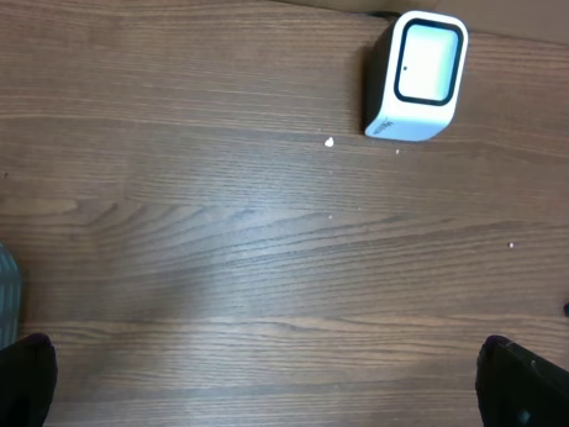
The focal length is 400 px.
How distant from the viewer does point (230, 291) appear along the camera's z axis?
17.20 inches

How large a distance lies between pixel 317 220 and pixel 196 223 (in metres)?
0.140

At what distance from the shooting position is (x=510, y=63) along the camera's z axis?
56.9 cm

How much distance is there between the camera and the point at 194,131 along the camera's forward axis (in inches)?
17.55

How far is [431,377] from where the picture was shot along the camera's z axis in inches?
19.19

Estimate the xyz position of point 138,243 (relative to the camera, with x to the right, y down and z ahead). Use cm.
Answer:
(-15.5, 3.2, 41.7)

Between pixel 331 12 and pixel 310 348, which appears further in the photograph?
pixel 331 12

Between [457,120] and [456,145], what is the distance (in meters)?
0.034

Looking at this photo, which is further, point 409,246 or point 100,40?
point 409,246

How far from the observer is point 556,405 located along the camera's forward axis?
2.73 inches

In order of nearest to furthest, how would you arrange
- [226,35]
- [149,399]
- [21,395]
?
[21,395], [149,399], [226,35]

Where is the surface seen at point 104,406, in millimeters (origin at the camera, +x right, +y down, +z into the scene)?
(-183, 196, 392)

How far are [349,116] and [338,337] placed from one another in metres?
0.264

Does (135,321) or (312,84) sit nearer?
(135,321)

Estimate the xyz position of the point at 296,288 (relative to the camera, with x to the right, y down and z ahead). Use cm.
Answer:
(1.3, 8.5, 45.7)

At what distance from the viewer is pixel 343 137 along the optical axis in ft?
1.616

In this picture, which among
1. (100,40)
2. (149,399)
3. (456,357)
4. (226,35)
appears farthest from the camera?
(456,357)

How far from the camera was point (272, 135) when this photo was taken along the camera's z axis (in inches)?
18.47

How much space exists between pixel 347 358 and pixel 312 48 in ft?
1.220

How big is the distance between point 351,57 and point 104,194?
1.108ft

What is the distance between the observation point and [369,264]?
1.585ft

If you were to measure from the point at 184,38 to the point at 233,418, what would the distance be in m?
0.426

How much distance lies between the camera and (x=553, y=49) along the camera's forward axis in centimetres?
59.1
